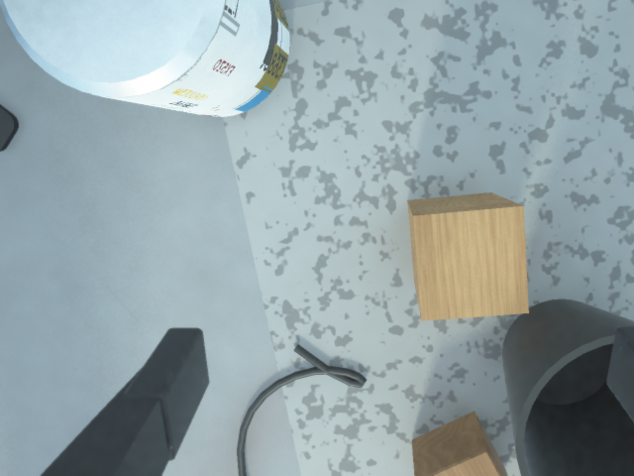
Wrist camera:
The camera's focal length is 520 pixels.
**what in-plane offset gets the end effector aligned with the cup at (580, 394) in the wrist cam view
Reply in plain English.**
You point straight at the cup at (580, 394) after moving 4.1 in to the right and 4.0 in down.

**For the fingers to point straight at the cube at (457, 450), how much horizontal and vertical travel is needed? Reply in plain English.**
The end effector points straight at the cube at (457, 450) after shifting 1.4 in to the right and 4.6 in down.

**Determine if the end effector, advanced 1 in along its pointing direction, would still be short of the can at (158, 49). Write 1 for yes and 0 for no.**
1

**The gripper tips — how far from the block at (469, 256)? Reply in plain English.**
Distance from the claw tips to the block at (469, 256) is estimated at 3.4 in.

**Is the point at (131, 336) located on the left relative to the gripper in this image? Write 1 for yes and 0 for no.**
1

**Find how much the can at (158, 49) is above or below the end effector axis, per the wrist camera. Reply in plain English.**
In the gripper frame, the vertical correction needed to align with the can at (158, 49) is 2.9 in up.

